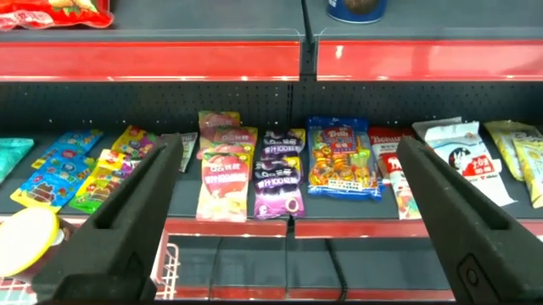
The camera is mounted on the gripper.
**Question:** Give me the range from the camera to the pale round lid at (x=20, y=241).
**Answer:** 26.8 centimeters

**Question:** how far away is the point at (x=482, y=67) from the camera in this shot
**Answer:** 27.5 centimeters

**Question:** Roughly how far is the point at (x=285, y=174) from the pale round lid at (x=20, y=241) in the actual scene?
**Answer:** 47.4 centimeters

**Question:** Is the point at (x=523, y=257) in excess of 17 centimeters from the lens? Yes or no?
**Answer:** no

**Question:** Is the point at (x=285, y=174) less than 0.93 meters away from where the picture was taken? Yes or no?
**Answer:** yes

